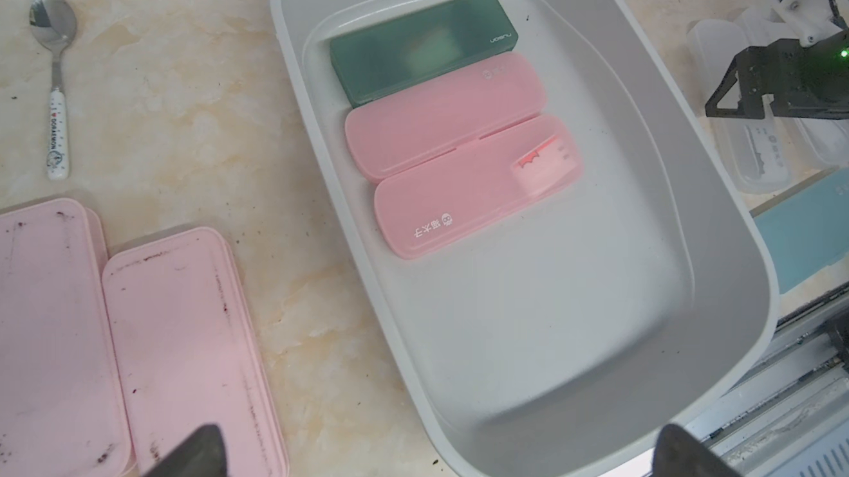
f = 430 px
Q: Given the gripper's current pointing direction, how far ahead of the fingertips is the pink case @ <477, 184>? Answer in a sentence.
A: Counting only the direction the gripper points, the pink case @ <477, 184> is ahead of the jaw tips by 302 mm.
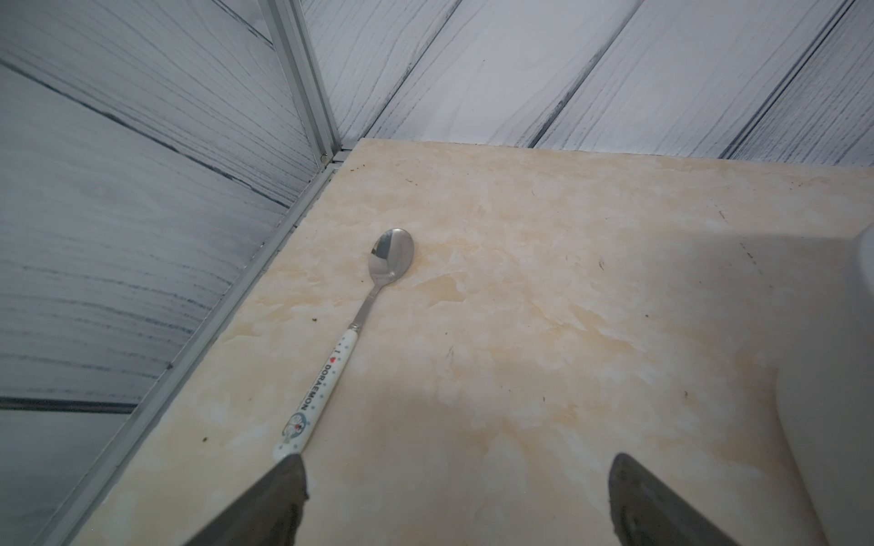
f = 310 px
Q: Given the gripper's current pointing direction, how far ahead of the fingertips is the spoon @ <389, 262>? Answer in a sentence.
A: Counting only the direction the gripper points, the spoon @ <389, 262> is ahead of the jaw tips by 161 mm.
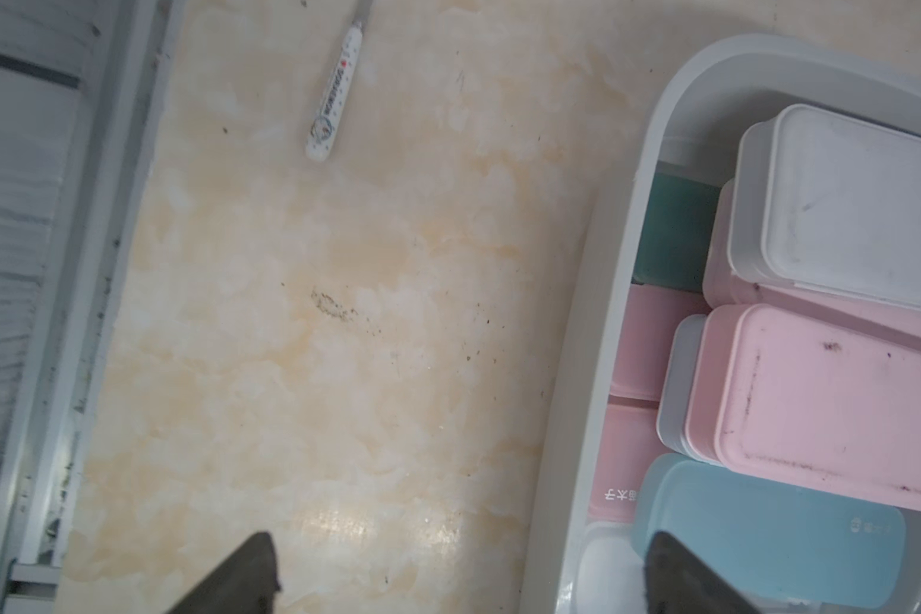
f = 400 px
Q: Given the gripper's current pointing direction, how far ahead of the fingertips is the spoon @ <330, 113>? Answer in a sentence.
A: Counting only the direction the gripper points, the spoon @ <330, 113> is ahead of the jaw tips by 211 mm.
